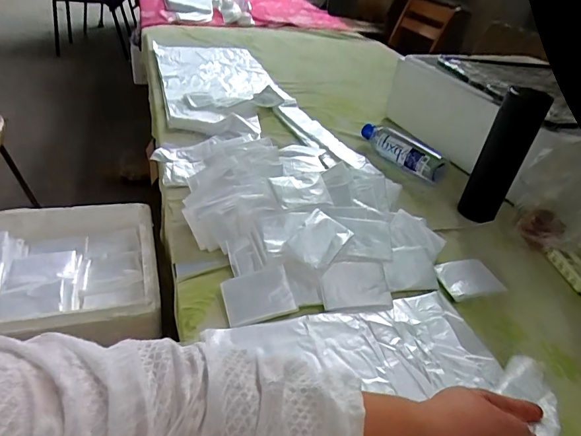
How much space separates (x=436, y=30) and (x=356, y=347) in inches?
81.02

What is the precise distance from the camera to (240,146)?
70.6 centimetres

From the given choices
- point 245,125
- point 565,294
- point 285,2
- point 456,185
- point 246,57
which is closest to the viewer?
point 565,294

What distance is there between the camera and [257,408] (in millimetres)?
264

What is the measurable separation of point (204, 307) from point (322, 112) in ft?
2.39

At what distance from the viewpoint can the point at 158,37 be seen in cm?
143.5

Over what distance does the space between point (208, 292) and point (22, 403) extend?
13.56 inches

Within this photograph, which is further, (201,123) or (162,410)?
(201,123)

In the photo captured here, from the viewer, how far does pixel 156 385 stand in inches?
9.69

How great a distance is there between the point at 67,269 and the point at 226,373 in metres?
0.47

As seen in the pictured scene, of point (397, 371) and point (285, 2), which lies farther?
point (285, 2)

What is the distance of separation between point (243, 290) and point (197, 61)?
1010mm

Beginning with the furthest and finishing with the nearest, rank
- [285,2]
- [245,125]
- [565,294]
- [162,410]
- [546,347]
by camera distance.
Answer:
[285,2] → [245,125] → [565,294] → [546,347] → [162,410]

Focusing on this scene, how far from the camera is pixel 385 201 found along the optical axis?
674mm

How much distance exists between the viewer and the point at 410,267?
571 millimetres

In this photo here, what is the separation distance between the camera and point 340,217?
1.955ft

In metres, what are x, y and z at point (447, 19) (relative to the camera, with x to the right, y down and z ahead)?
(0.772, -0.972, 2.016)

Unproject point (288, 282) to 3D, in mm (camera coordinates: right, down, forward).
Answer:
(-2, 85, 541)

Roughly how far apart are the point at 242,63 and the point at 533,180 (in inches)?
38.14

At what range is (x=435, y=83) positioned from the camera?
0.93 m

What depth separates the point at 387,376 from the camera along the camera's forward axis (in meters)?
0.45

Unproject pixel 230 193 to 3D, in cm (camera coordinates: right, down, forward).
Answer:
(-9.1, -3.7, 62.0)

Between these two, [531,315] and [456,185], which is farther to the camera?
[456,185]
